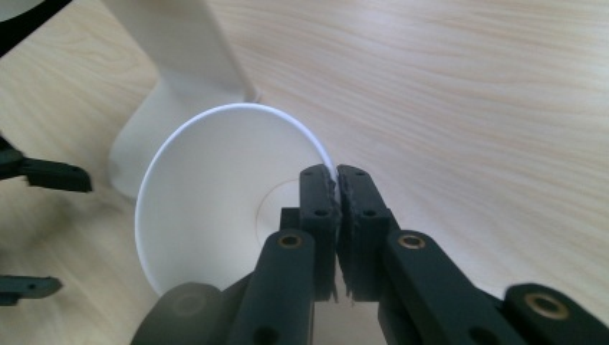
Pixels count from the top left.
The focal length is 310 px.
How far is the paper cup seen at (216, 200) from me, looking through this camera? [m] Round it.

~0.17 m

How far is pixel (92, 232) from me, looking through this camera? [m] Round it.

~0.24 m

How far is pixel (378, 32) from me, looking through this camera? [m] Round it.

~0.27 m

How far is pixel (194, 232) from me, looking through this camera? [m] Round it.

~0.16 m

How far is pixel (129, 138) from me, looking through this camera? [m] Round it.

~0.26 m

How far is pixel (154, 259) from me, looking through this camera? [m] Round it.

~0.13 m

